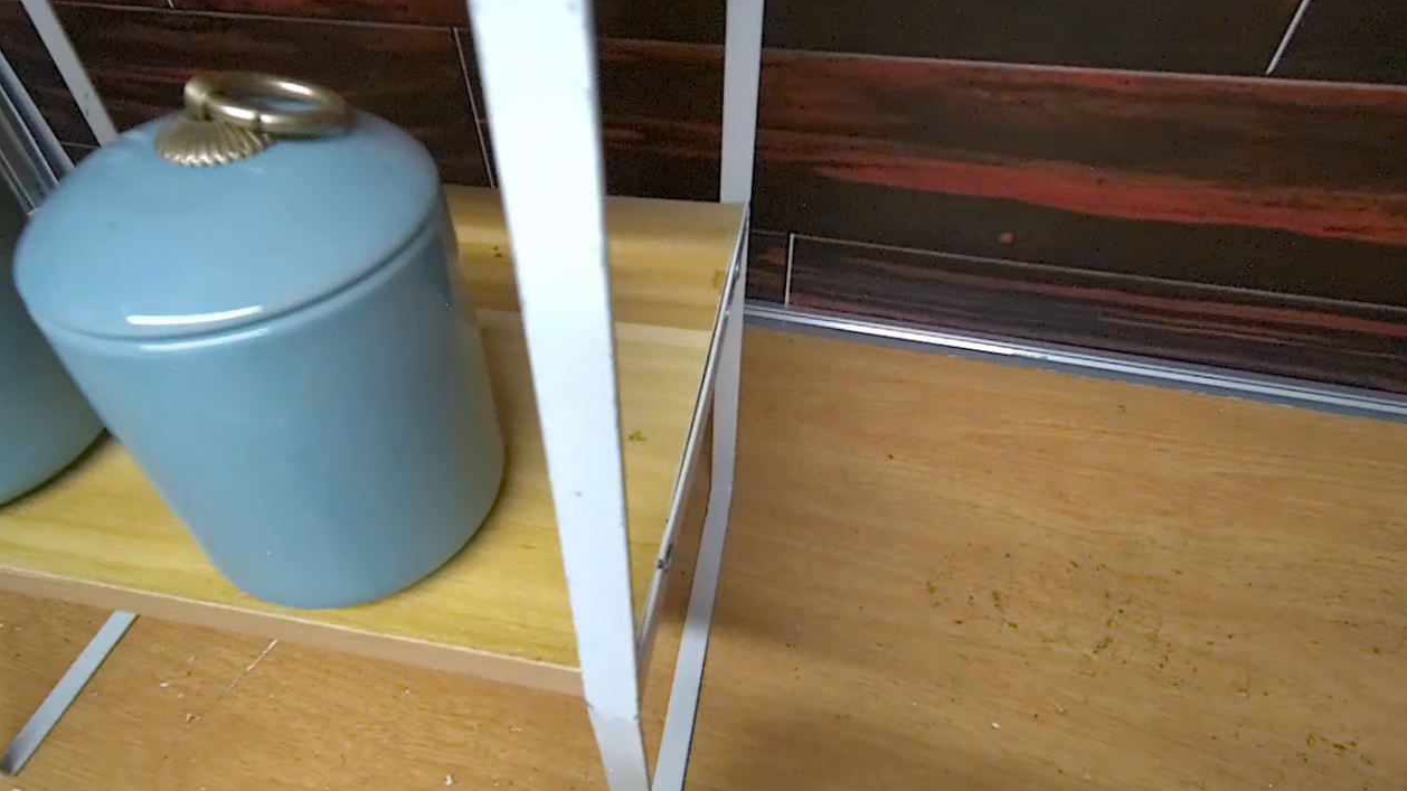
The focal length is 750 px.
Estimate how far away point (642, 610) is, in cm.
17.1
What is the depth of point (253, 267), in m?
0.123
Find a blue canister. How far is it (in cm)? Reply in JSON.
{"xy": [234, 263], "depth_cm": 12.2}
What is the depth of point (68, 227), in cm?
12.5
